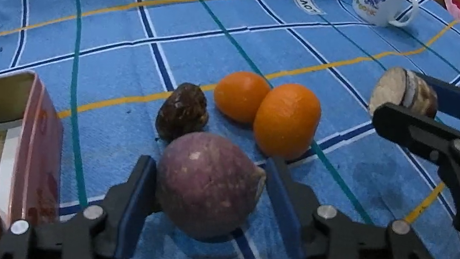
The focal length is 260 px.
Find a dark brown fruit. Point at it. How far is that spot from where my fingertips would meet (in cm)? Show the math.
Where the fingertips would meet: at (210, 164), depth ≈ 13.1 cm
Dark brown fruit: at (183, 113), depth ≈ 14.6 cm
Forward = object depth − fingertip depth = 14.6 − 13.1 = 1.5 cm
Right of the fingertips ≈ -1.5 cm
Down from the fingertips ≈ -2.5 cm
Distance = √(forward² + right² + down²) = √(1.5² + (-1.5)² + (-2.5)²) = 3.3 cm
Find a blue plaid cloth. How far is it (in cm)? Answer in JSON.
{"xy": [148, 20], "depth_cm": 27.8}
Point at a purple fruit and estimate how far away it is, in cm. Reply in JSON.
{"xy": [209, 186], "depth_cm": 9.8}
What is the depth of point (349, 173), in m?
0.153
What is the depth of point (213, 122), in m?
0.180
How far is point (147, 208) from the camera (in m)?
0.097
